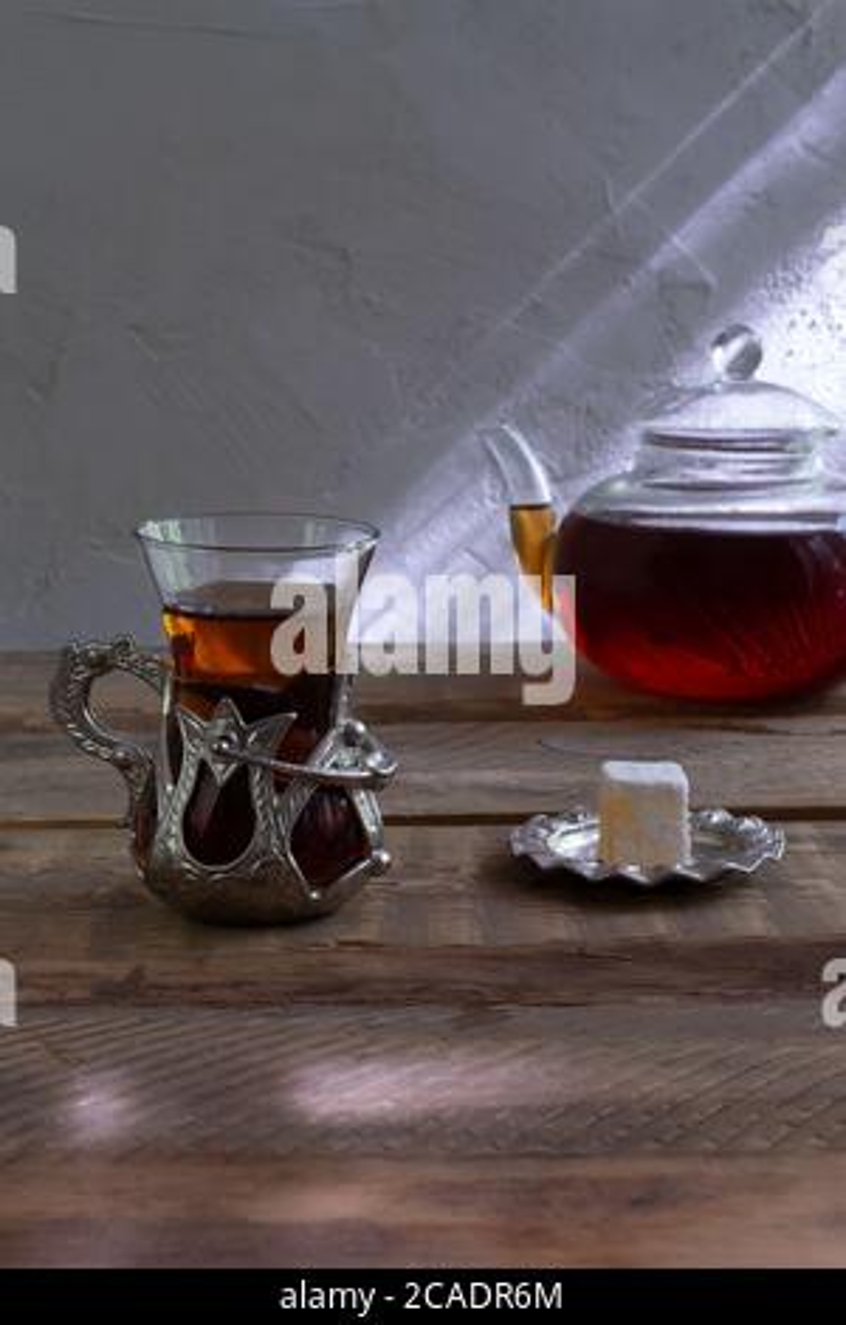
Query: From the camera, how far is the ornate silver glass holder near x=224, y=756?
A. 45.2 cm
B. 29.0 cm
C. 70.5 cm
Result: C
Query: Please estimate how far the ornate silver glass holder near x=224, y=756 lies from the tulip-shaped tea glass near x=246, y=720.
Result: 1.1 cm
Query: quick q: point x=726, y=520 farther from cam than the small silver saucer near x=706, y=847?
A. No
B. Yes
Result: B
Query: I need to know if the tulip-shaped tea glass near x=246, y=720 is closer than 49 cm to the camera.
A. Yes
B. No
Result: B
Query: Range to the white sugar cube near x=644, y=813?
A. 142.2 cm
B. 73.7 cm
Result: B
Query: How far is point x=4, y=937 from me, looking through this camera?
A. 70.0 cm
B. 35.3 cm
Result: A
